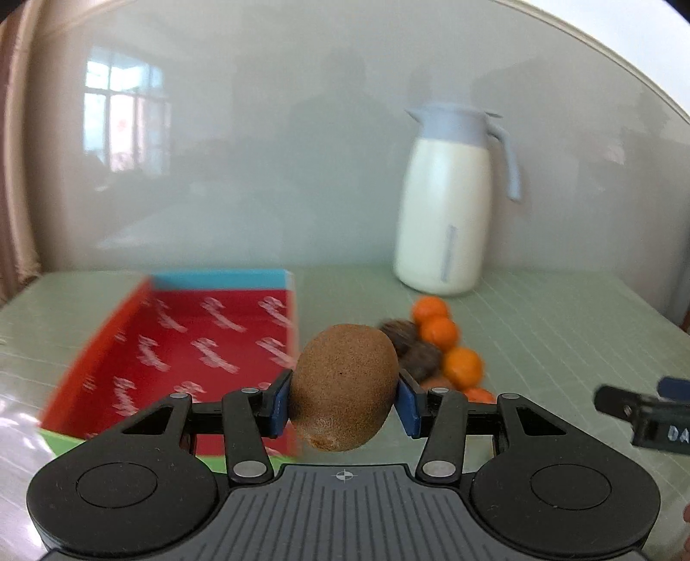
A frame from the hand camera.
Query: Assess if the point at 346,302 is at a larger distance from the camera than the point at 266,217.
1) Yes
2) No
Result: 2) No
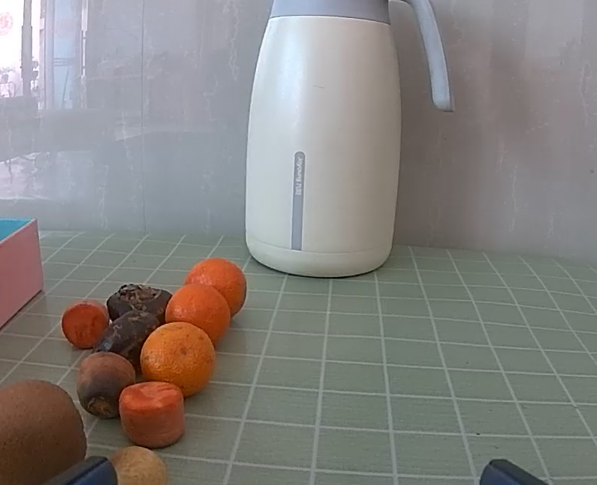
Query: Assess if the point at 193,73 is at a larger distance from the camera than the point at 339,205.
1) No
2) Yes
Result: 2) Yes
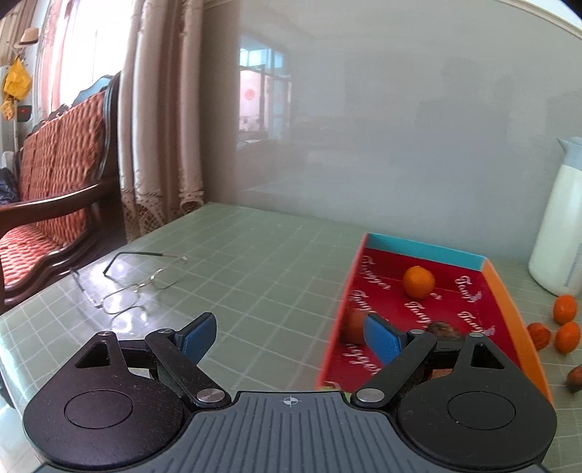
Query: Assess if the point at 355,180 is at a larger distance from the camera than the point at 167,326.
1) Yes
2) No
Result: 1) Yes
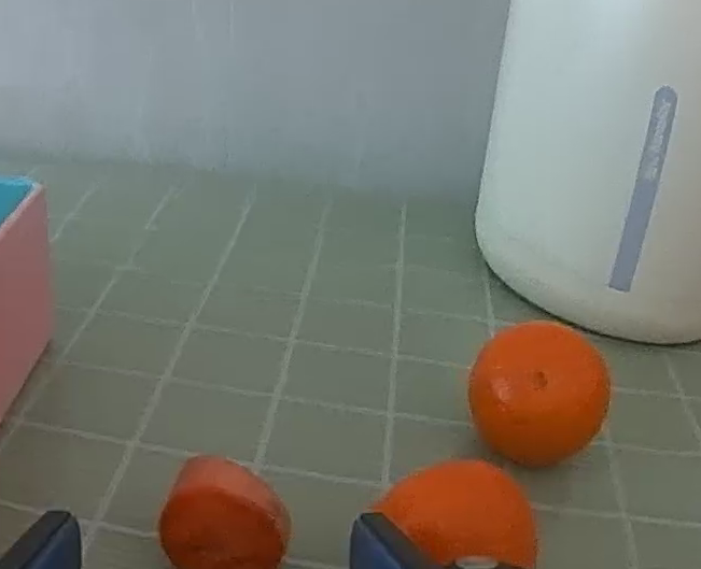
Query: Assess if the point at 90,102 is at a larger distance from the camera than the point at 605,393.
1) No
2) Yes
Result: 2) Yes
